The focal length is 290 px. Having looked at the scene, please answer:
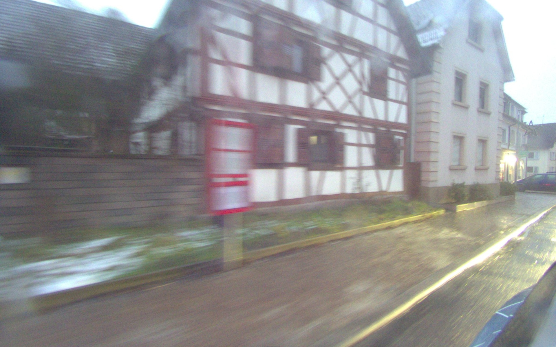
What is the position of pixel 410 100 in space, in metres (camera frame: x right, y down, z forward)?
(5.61, -2.75, 11.80)

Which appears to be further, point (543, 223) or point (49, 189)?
point (543, 223)

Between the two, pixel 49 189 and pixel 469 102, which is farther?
pixel 469 102

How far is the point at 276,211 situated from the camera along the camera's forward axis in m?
7.05

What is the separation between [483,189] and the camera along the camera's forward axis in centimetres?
1301

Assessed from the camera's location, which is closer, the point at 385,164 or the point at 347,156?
the point at 347,156

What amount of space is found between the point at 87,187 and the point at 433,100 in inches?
455

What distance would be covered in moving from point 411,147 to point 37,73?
11922mm

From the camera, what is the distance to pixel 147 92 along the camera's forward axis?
5.41m

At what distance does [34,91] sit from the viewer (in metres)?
4.73

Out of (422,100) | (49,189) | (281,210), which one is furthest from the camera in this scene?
(422,100)

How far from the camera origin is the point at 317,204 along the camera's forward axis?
7.84m

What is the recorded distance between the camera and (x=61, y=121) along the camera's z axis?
180 inches

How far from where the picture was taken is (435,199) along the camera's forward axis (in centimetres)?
1126

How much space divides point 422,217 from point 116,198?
787cm

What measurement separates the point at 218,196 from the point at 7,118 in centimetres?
394

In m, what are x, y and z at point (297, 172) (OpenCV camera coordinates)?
(0.62, 0.06, 7.63)

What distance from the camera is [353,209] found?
7750 mm

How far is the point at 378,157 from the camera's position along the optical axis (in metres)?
9.53

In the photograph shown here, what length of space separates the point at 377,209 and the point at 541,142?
6044 centimetres

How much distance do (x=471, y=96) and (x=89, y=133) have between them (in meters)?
14.6

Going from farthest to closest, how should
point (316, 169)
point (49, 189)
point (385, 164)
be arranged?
1. point (385, 164)
2. point (316, 169)
3. point (49, 189)

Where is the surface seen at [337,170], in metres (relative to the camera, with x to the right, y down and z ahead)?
(1.87, 0.02, 8.47)
